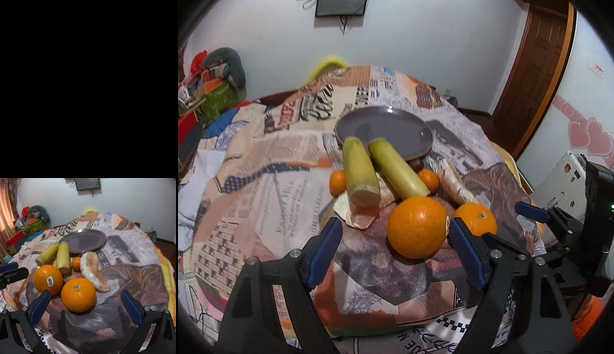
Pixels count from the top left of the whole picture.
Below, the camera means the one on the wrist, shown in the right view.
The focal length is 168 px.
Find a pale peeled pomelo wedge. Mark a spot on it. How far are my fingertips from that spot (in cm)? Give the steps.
Where the fingertips would meet: pixel (396, 219), depth ≈ 13.1 cm
Pale peeled pomelo wedge: pixel (453, 182), depth ≈ 21.5 cm
Ahead = object depth − fingertip depth = 21.5 − 13.1 = 8.4 cm
Right of the fingertips ≈ 7.6 cm
Down from the fingertips ≈ -2.5 cm
Distance = √(ahead² + right² + down²) = √(8.4² + 7.6² + (-2.5)²) = 11.6 cm
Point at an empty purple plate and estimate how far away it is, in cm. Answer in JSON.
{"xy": [390, 128], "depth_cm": 35.3}
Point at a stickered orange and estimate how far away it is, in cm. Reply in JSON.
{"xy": [417, 226], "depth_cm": 14.2}
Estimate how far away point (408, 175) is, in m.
0.209
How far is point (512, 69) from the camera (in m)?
1.454
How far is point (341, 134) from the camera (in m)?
0.292
